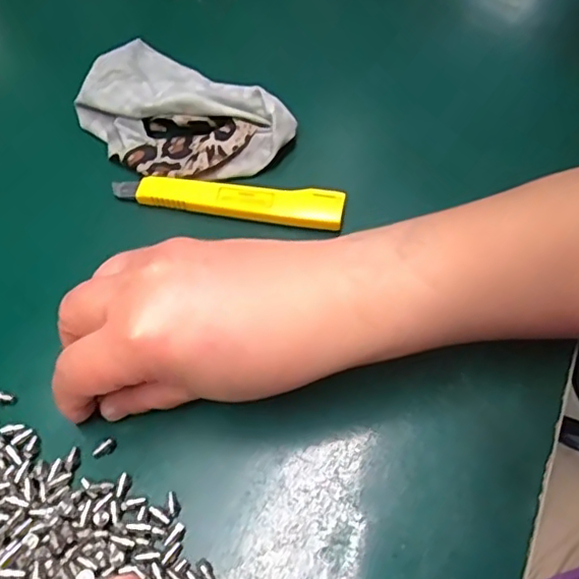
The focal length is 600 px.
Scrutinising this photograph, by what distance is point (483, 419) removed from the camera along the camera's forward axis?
0.27m

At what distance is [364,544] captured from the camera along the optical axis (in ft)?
0.80

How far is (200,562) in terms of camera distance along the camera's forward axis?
244 mm

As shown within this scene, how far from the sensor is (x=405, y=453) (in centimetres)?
26.2

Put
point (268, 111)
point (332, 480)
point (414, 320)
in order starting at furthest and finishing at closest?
point (268, 111), point (332, 480), point (414, 320)

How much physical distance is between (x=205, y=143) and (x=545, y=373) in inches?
8.59

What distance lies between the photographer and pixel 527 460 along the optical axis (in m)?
0.26

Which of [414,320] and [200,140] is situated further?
[200,140]

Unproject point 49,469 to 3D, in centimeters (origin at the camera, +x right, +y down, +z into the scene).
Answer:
(-10.2, 7.7, 25.9)

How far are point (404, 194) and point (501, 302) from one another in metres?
0.78

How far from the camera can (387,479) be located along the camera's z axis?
10.11 inches

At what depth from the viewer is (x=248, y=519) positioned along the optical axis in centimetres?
25.1

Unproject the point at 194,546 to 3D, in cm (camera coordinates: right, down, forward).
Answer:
(-3.8, 10.5, 24.8)

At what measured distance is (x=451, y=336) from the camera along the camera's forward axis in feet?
0.81

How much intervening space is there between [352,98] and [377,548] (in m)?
0.65

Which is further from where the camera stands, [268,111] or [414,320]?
[268,111]

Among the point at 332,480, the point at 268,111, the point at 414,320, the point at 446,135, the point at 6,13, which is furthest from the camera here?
the point at 446,135

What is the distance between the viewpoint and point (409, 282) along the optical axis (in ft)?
0.75

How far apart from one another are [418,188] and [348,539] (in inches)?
30.82

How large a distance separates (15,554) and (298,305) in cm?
14.6

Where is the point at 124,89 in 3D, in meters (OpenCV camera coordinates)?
(-0.097, -0.118, 0.350)

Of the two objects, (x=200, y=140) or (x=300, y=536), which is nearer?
(x=300, y=536)

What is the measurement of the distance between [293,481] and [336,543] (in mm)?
30
